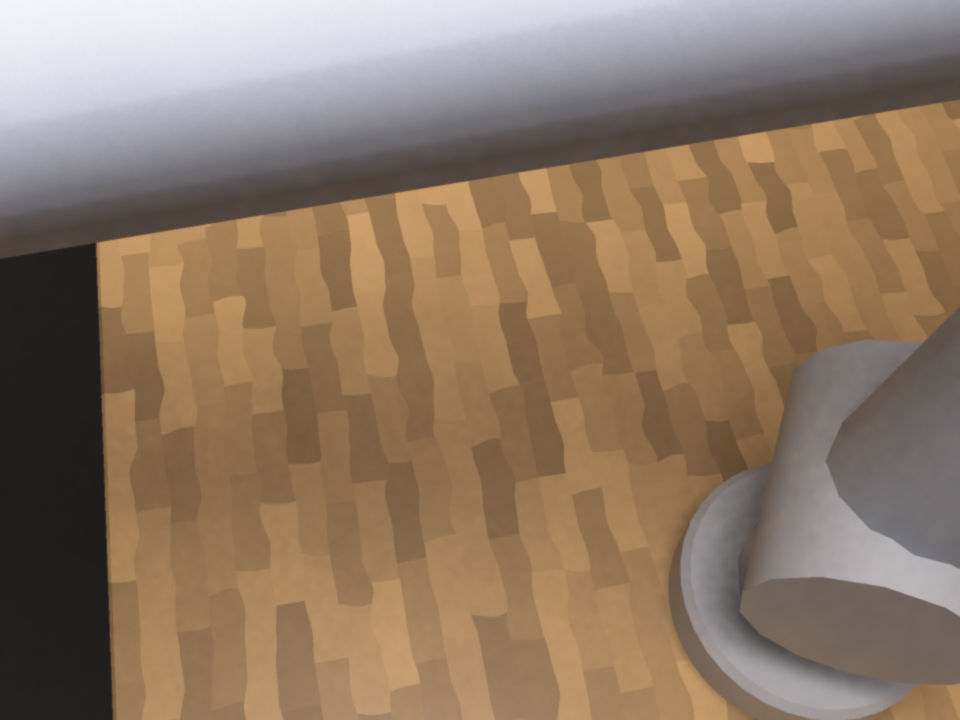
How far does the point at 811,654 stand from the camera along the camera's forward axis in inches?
18.77

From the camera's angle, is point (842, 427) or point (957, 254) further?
point (957, 254)

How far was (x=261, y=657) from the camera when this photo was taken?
543 mm

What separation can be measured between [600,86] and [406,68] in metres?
0.028

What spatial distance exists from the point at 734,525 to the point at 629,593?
0.063 m

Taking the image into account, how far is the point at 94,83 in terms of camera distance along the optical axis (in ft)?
0.550

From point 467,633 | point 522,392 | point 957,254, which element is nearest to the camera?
point 467,633

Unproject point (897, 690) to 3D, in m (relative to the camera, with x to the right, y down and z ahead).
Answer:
(0.190, 0.150, 0.520)

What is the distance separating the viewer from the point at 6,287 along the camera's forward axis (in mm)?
1550

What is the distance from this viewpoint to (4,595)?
4.423ft

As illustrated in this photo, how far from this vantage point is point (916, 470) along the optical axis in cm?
37.8

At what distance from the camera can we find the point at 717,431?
0.617m

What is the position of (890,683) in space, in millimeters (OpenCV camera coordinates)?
(187, 148, 521)

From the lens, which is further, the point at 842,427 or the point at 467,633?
the point at 467,633

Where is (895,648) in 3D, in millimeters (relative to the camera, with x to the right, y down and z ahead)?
(161, 112, 443)

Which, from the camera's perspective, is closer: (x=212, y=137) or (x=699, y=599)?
(x=212, y=137)

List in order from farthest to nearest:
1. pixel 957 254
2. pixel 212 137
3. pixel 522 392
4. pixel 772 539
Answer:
1. pixel 957 254
2. pixel 522 392
3. pixel 772 539
4. pixel 212 137

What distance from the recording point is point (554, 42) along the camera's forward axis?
0.529 ft

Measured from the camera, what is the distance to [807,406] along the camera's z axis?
463 mm

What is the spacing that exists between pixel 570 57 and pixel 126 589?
45.9cm

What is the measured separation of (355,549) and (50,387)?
1038 millimetres

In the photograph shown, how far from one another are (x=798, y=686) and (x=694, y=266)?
253mm

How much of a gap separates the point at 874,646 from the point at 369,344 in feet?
1.005
